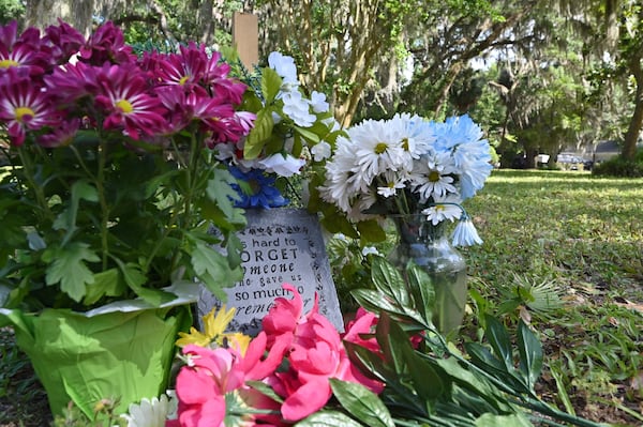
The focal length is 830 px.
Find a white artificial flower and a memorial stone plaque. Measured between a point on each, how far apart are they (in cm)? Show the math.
White artificial flower: pixel (375, 149), depth ≈ 125.1 cm
Memorial stone plaque: pixel (278, 267), depth ≈ 129.3 cm
Gap in the image plane ≈ 23.5 cm
Depth gap = 129.3 - 125.1 = 4.2 cm
Total distance = sqrt(gap in the image plane^2 + depth gap^2) = sqrt(23.5^2 + 4.2^2) = 23.9 cm
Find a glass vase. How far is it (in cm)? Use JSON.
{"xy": [435, 265], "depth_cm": 128.9}
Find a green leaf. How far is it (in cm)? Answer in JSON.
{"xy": [529, 353], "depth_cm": 104.6}
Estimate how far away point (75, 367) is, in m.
1.01
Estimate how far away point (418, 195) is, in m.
1.30
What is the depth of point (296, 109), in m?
1.19
